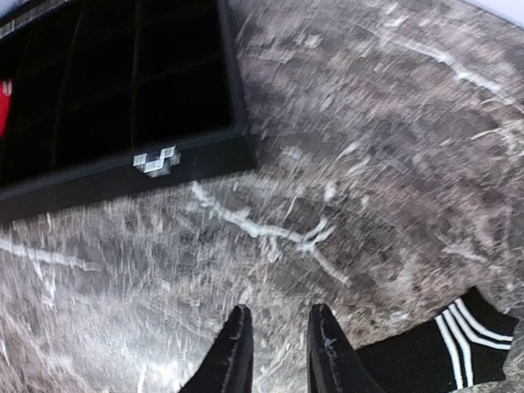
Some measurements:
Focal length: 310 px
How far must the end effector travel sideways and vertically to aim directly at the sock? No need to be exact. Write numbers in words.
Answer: One hundred fifty-six millimetres right; one hundred thirty-five millimetres down
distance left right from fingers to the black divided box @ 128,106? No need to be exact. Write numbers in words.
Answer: One hundred thirty-three millimetres left
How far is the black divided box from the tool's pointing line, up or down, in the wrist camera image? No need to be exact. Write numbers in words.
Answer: Forty-one millimetres up
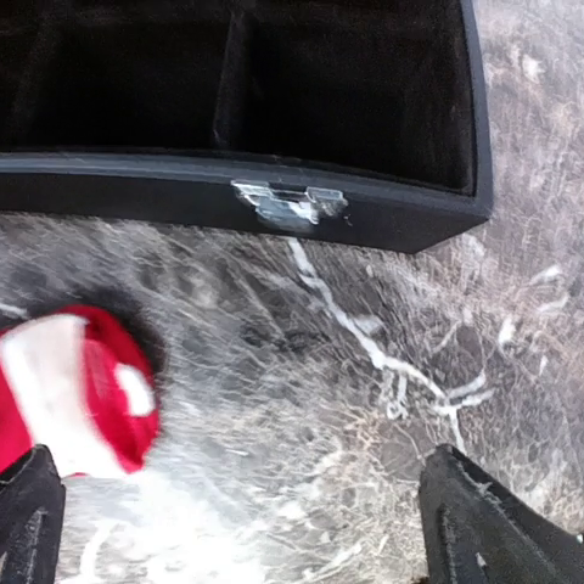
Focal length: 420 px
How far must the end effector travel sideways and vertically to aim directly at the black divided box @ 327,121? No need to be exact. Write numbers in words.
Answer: Forty-one millimetres right; eighty-one millimetres up
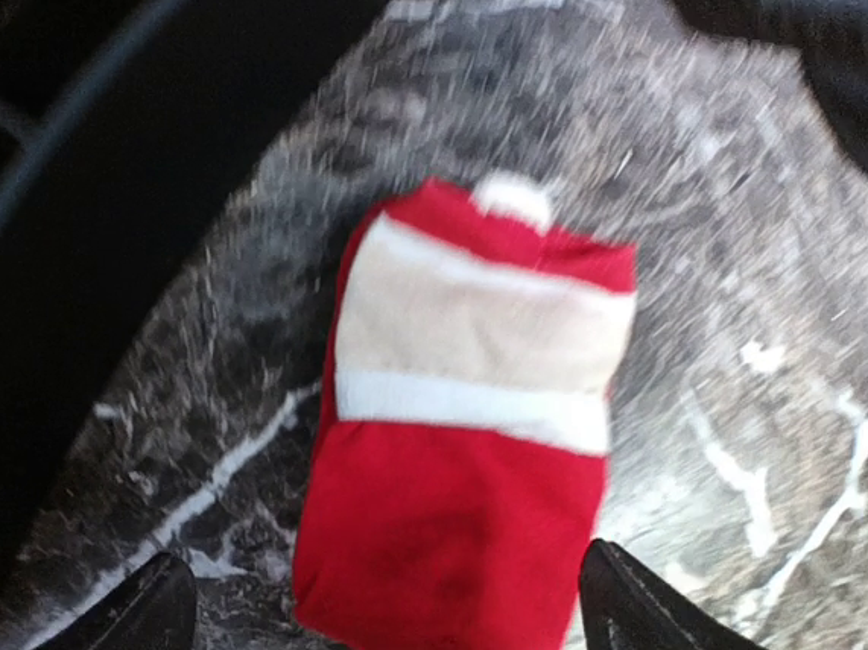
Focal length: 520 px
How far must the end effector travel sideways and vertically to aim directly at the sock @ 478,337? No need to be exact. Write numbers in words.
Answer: Twenty-two millimetres right; twenty-eight millimetres up
